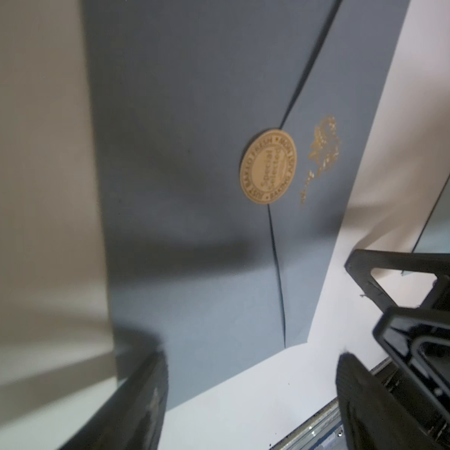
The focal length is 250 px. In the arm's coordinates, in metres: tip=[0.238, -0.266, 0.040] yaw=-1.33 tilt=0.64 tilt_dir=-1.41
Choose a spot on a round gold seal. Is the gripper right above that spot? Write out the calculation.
Round gold seal: at (267, 169)
Spot straight below the gripper: (216, 316)
Error right in the picture ≈ 0.025 m
Error up in the picture ≈ 0.061 m
Picture right, in the arm's axes = (cos(yaw), sin(yaw)) = (cos(-1.33), sin(-1.33)) = (0.238, -0.971)
Picture up, in the arm's axes = (-sin(yaw), cos(yaw)) = (0.971, 0.238)
Move = error right × picture right + error up × picture up = 0.025 × (0.238, -0.971) + 0.061 × (0.971, 0.238) = (0.065, -0.010) m
New position = tip + move = (0.238, -0.266) + (0.065, -0.010) = (0.303, -0.276) m
Length of the move = √(0.065² + (-0.010)²) = 0.066 m
Lined up (within 0.02 m)? 0.066 ≥ 0.02, so no
